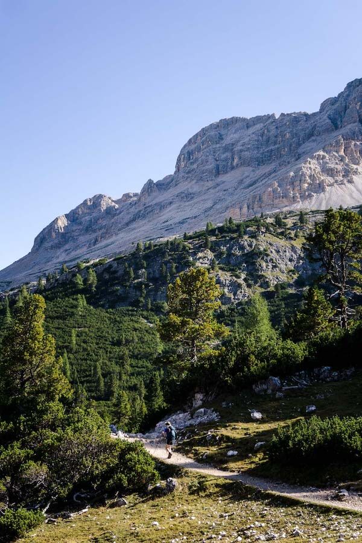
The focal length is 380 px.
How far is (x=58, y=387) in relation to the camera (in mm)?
29703

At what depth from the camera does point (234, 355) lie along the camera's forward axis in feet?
90.4

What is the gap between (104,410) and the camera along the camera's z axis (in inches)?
2867

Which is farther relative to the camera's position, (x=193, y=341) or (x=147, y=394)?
(x=147, y=394)

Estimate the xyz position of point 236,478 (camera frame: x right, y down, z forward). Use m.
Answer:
(2.12, 7.93, 14.69)

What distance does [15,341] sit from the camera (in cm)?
3083

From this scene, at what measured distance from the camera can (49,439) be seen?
1909cm

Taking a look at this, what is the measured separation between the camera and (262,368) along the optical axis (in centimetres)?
2533

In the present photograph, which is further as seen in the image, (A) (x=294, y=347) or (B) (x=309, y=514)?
(A) (x=294, y=347)

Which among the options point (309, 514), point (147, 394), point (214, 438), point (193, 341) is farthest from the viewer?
point (147, 394)

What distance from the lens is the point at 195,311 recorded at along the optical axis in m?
35.9

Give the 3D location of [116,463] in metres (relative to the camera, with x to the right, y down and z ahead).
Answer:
(-2.99, 8.85, 17.62)

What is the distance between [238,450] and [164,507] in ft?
16.0

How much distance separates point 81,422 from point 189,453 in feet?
19.5

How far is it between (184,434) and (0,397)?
1418 cm

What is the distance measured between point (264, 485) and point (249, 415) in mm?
8369

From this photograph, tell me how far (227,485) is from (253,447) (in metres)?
3.34

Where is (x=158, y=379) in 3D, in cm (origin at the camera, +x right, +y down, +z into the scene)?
(-417, 1984, 7050)

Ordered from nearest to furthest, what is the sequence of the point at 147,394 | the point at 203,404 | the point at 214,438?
the point at 214,438 → the point at 203,404 → the point at 147,394

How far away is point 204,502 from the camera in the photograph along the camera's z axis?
13328 mm

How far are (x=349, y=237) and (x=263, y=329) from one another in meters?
32.9

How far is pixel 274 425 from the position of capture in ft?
62.7

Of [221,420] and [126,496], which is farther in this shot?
[221,420]
